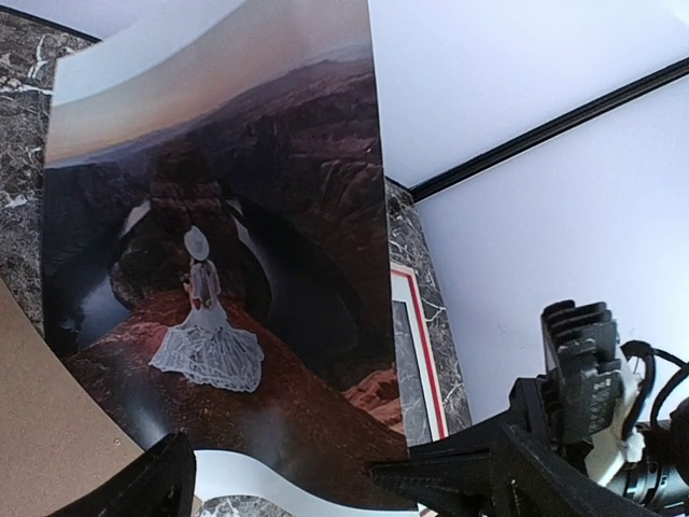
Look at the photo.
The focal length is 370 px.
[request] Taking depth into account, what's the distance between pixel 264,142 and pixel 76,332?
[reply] 20.9 cm
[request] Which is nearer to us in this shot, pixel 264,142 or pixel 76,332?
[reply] Pixel 264,142
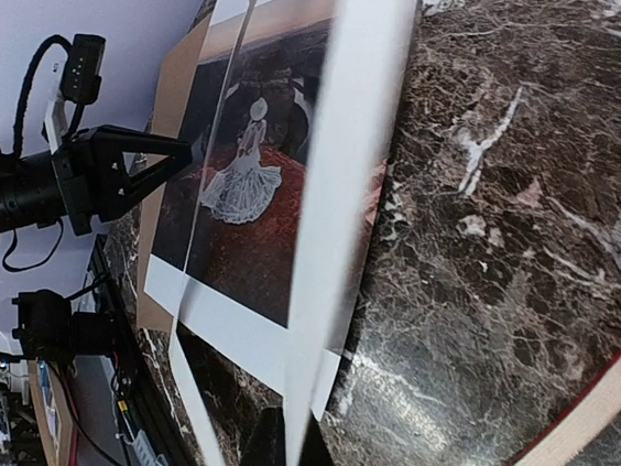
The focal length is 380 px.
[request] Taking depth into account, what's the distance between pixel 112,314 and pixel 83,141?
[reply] 33.8 cm
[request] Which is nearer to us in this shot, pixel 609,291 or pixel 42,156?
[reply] Pixel 609,291
